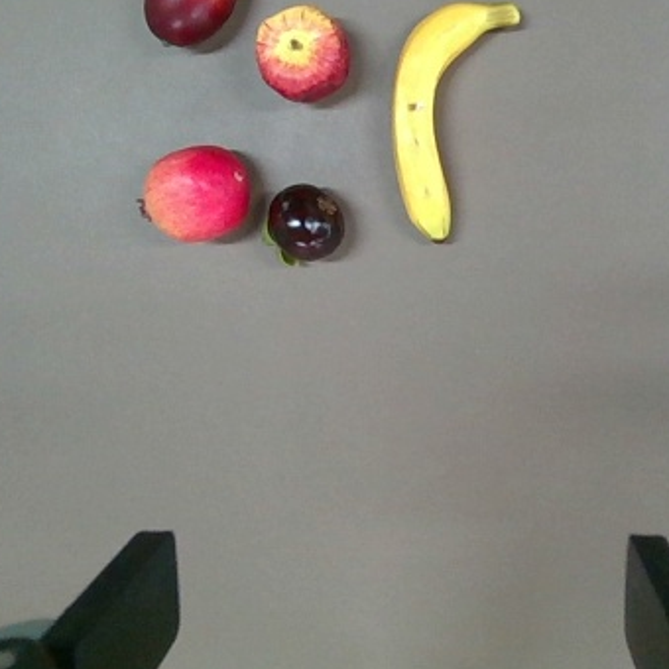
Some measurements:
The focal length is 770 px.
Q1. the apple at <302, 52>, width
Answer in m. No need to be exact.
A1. Somewhere near 0.07 m.

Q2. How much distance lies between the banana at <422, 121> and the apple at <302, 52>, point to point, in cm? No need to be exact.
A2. Best guess: 10 cm.

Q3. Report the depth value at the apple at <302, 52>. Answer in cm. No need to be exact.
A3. Estimated at 56 cm.

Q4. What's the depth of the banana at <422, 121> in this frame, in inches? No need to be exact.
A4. It's roughly 23 in from the lens.

